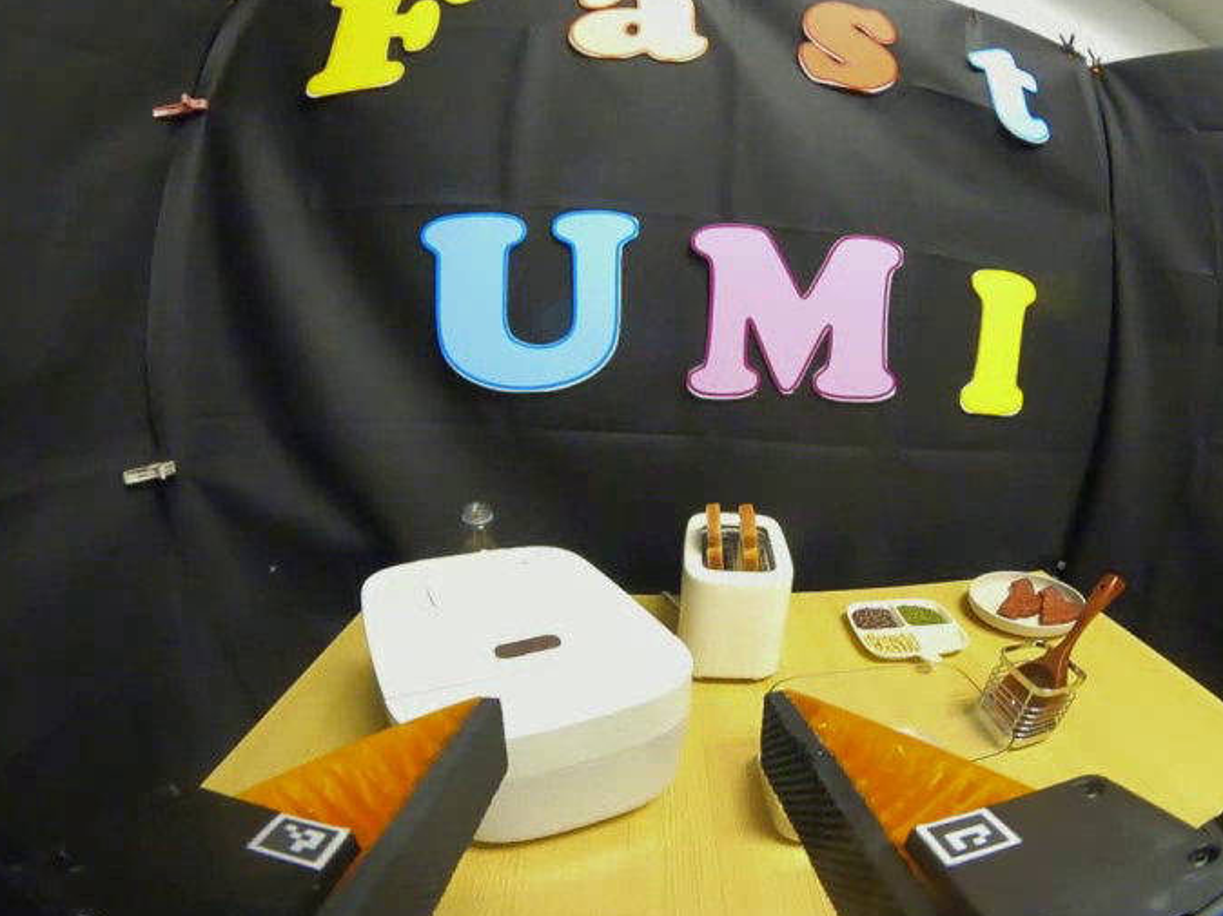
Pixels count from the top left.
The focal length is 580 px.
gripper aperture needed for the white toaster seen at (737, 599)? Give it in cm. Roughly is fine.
Around 12 cm.
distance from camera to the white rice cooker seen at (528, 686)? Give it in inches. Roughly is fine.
Around 14 in.
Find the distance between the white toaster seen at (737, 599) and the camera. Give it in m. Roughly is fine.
Around 0.59 m.
